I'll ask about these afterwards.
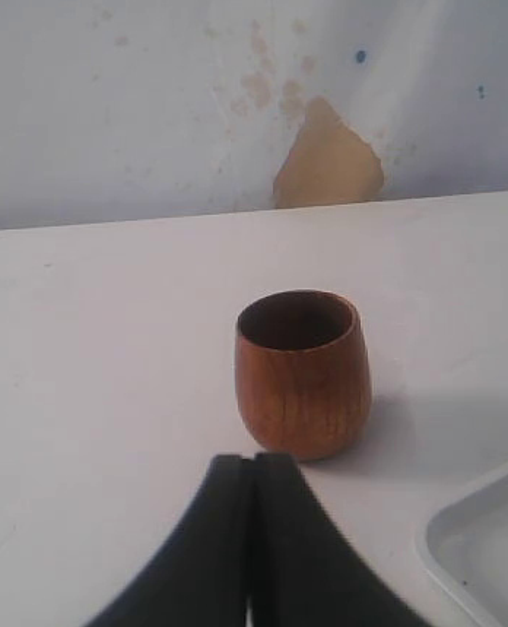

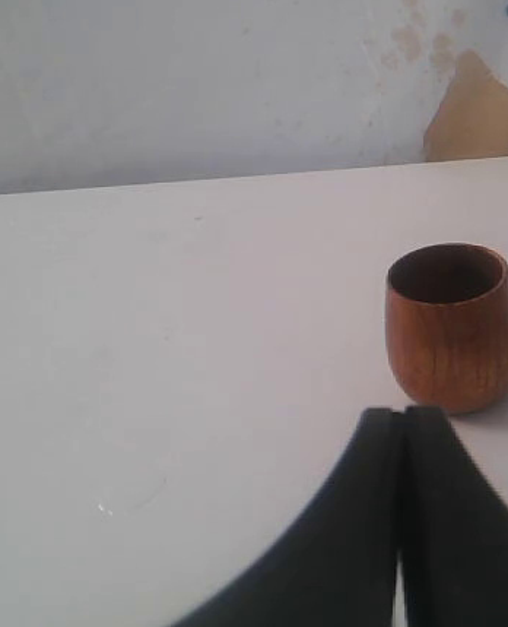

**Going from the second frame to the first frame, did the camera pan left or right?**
right

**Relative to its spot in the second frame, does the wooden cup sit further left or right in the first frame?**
left

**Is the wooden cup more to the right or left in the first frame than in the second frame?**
left

